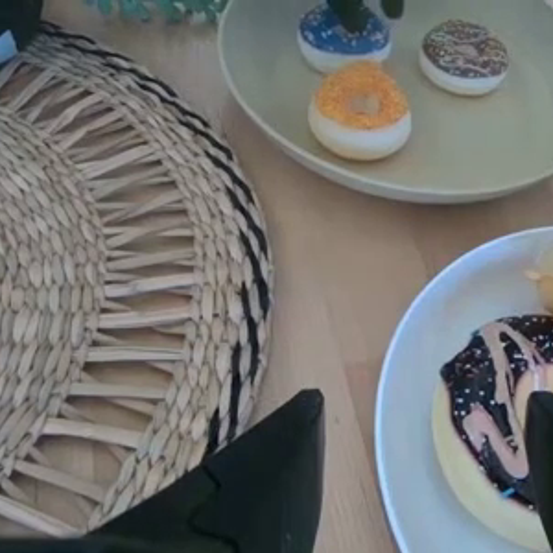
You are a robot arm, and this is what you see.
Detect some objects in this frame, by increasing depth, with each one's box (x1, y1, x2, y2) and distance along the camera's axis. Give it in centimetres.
orange mini donut: [308, 61, 411, 160]; 27.6 cm
chocolate frosted donut: [420, 20, 509, 96]; 31.5 cm

